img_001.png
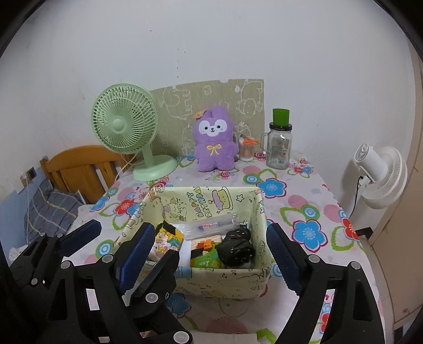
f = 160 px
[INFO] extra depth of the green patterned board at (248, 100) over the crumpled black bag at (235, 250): 12.6 in.
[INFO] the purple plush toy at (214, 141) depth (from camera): 19.2 in.
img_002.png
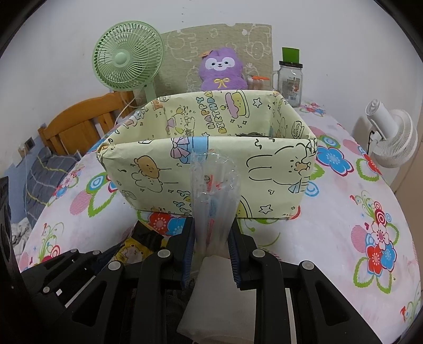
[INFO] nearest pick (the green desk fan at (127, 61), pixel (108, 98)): The green desk fan at (127, 61).
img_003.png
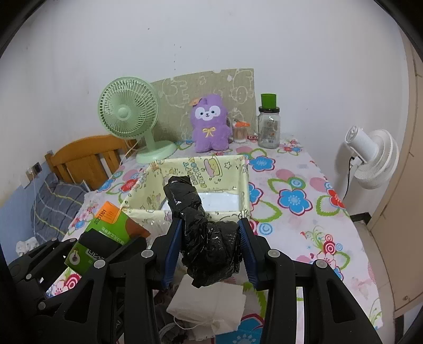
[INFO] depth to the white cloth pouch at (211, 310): 5.8 in.
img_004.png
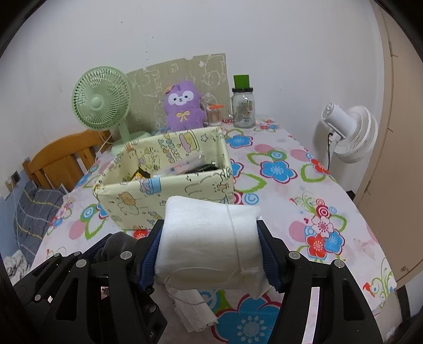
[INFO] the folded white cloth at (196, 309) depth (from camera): 5.1 in.
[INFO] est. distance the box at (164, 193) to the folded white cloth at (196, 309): 5.5 in.
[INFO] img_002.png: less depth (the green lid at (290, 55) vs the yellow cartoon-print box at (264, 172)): The yellow cartoon-print box.
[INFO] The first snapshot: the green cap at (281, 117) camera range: 16.1 in.
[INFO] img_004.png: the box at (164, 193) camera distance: 7.5 in.
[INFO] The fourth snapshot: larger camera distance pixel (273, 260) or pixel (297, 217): Pixel (297, 217).
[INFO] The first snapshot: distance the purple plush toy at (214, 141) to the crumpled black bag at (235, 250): 14.1 in.
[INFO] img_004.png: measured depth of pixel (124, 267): 2.5 in.
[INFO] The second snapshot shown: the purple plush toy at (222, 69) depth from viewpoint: 15.5 in.
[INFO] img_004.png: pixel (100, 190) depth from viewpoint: 7.2 in.
